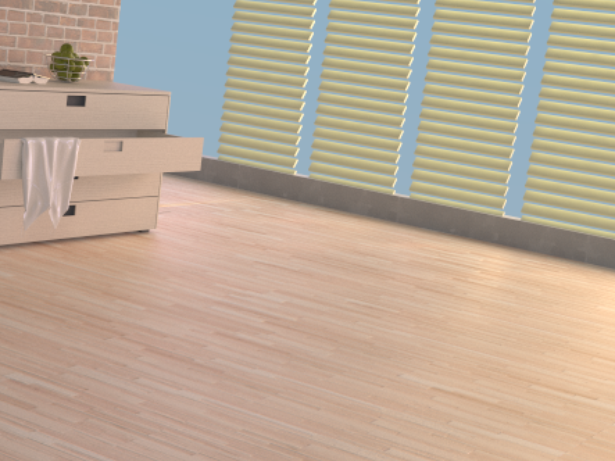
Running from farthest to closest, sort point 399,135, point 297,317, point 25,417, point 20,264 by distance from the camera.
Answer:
point 399,135
point 20,264
point 297,317
point 25,417

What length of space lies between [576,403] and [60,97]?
231 centimetres

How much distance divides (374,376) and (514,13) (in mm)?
3128

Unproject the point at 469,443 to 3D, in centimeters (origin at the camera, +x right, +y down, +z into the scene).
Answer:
(40, 52, 301)

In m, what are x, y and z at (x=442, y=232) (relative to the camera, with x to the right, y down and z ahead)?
(0.70, 0.01, 6.37)

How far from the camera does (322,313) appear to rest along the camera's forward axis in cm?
421

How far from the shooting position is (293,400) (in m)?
3.18

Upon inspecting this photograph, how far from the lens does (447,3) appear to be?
6311 millimetres

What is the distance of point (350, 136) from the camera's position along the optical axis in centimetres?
669

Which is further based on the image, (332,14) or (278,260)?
(332,14)

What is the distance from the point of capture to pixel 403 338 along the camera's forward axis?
400 centimetres

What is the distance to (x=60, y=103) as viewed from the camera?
4.69 m

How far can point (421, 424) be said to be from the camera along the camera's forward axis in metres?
3.12

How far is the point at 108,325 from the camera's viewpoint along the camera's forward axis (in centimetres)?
369

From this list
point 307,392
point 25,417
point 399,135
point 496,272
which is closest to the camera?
point 25,417

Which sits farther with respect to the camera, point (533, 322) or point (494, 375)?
point (533, 322)

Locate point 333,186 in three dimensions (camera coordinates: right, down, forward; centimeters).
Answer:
(14, -24, 672)

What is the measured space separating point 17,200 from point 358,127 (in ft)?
8.22

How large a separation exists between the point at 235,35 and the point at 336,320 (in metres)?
3.30

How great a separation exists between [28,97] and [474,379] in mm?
2017

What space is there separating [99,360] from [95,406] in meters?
0.39

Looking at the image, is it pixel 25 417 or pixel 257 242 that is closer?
pixel 25 417

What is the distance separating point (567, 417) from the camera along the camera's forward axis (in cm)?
334
